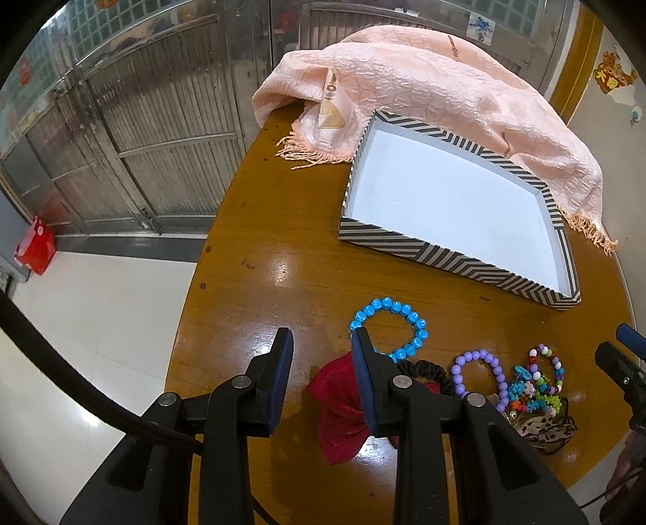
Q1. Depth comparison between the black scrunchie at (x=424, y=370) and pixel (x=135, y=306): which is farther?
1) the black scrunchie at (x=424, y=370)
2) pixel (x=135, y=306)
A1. 2

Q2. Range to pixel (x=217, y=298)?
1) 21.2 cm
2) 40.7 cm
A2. 1

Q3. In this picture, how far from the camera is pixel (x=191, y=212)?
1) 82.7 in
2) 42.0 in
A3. 2

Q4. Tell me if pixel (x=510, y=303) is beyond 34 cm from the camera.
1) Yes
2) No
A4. 2

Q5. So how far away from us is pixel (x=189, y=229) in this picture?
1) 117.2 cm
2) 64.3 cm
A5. 1

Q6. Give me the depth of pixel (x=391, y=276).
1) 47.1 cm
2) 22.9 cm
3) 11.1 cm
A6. 2

